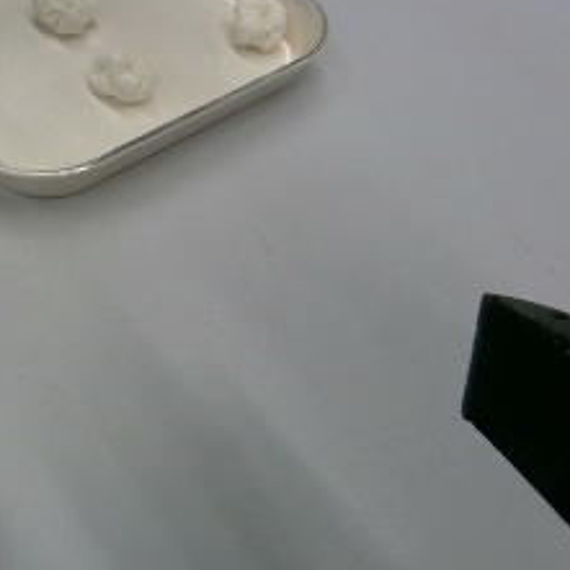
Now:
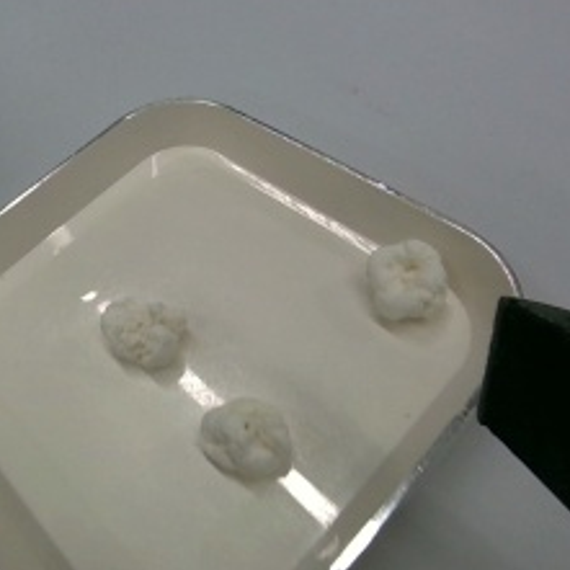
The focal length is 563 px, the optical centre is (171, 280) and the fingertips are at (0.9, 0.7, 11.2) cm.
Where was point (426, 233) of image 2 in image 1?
out of view
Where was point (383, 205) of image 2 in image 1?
out of view
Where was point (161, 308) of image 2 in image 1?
out of view
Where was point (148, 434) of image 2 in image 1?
[50, 73]
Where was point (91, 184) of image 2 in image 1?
out of view
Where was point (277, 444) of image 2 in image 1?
[144, 78]
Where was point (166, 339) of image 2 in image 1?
[81, 9]
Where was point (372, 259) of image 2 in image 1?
[239, 3]
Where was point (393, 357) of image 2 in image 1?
[236, 67]
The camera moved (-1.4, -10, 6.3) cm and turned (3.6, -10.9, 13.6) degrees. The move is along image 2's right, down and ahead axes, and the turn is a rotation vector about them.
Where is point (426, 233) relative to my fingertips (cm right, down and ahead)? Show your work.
Match in image 1: out of view, so can't triangulate
Estimated depth ~ 16.3 cm
Right of the camera = (x - centre x) * depth / focal length = (426 - 171) * 16.3 / 563 = 7.4 cm
Down from the camera = (y - centre y) * depth / focal length = (233 - 280) * 16.3 / 563 = -1.4 cm
From the fingertips = (right, down, depth) - fingertips = (7.4, -1.4, 16.3) - (0.9, 0.7, 11.2) = (6.5, -2.1, 5.1) cm
Between the fingers? no
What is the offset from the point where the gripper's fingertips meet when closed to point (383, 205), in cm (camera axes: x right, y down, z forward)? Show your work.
Match in image 1: out of view, so can't triangulate
Estimated depth ~ 17.0 cm
Right of the camera = (x - centre x) * depth / focal length = (383 - 171) * 17.0 / 563 = 6.4 cm
Down from the camera = (y - centre y) * depth / focal length = (205 - 280) * 17.0 / 563 = -2.3 cm
From the fingertips = (right, down, depth) - fingertips = (6.4, -2.3, 17.0) - (0.9, 0.7, 11.2) = (5.5, -3.0, 5.8) cm
Between the fingers? no
